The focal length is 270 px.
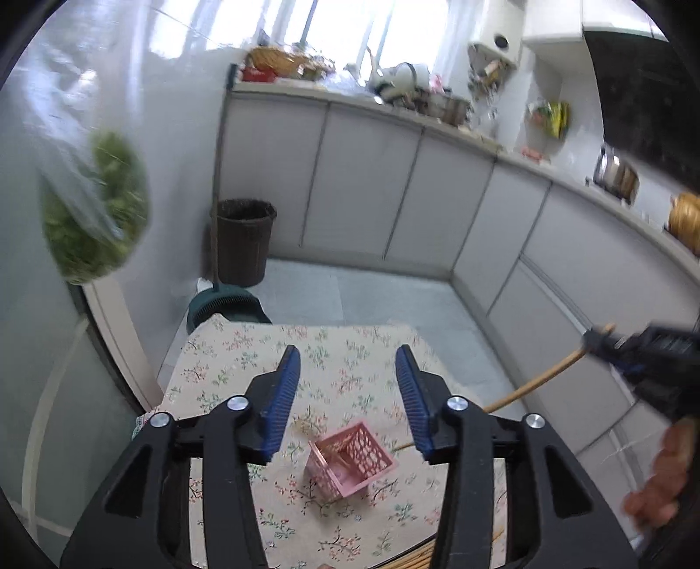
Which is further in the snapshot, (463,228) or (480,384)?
(463,228)

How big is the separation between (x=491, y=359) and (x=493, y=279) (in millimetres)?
346

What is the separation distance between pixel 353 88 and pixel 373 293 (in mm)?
897

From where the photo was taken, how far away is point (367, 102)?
2.839ft

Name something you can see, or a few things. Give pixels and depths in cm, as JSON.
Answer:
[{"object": "dark bin", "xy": [243, 241], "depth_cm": 88.6}, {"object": "pink basket", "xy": [350, 460], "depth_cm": 32.5}, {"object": "white cupboards", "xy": [363, 188], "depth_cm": 109.3}, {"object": "table", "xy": [228, 350], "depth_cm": 44.9}]

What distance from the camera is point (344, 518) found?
0.26 m

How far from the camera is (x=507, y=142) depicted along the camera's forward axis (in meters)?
1.27

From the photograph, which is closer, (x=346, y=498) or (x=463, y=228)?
(x=346, y=498)

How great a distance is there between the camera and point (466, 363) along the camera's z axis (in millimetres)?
952

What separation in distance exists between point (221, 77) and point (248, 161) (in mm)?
383

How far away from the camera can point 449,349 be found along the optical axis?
1.00 m

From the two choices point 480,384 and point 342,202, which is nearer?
point 480,384

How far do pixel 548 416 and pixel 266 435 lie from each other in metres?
1.00

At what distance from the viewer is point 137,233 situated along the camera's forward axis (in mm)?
135

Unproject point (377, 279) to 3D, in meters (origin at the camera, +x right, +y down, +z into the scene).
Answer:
(0.134, -0.035, 1.309)

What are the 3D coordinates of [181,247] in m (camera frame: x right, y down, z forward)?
(-0.533, -0.124, 0.728)

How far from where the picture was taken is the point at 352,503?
0.935 ft

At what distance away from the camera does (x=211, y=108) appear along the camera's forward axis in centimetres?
67.5
